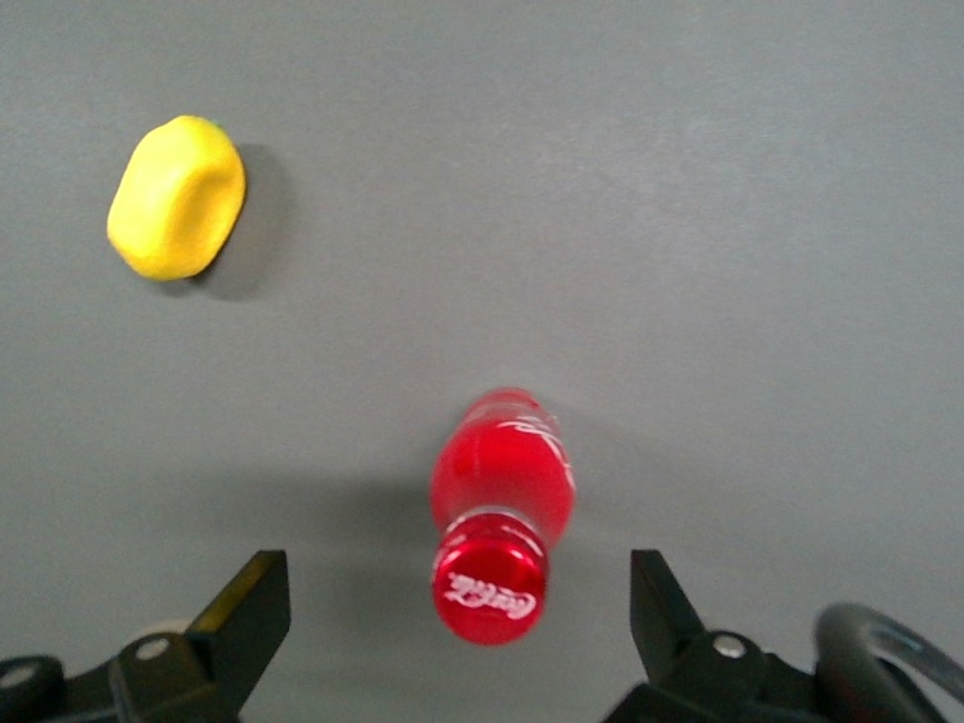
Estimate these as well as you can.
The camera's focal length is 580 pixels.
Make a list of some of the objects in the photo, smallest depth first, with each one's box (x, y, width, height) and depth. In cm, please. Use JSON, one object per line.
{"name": "red bottle", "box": [431, 389, 144, 256], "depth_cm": 15.5}
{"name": "yellow fruit", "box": [107, 116, 139, 164], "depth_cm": 26.4}

